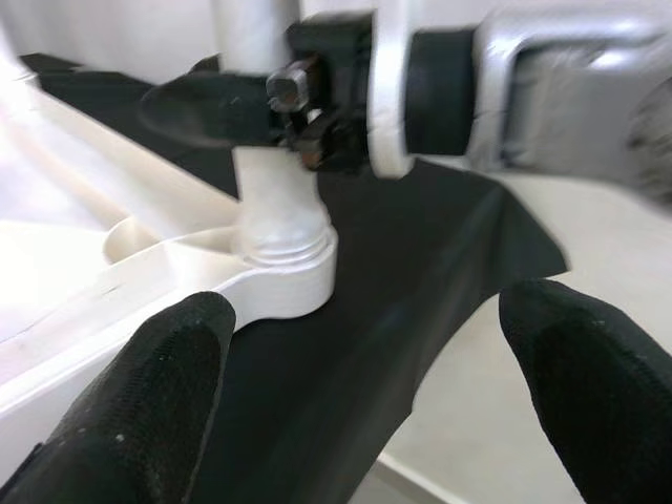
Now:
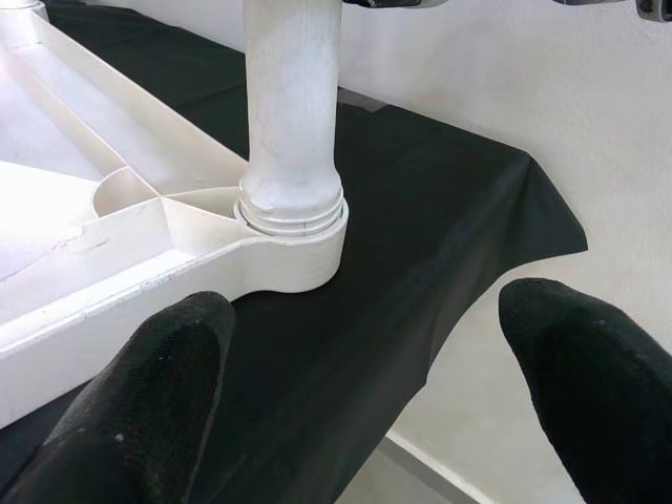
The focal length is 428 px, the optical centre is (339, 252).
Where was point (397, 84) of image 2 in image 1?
hidden
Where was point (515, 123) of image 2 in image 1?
hidden
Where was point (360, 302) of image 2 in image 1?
[347, 327]
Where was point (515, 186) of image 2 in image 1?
[492, 213]
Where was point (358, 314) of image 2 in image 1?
[345, 338]
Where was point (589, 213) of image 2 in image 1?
[564, 237]
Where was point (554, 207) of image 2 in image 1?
[531, 232]
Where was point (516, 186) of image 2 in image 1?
[493, 213]
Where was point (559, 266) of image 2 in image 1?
hidden
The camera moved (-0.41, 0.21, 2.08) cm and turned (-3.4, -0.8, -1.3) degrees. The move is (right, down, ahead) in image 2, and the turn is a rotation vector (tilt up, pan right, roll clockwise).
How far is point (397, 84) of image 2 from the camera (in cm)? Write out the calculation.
In image 1: hidden, so can't triangulate
Depth ≈ 47.0 cm
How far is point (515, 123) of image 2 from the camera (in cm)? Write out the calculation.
In image 1: hidden, so can't triangulate
Depth ≈ 41.3 cm
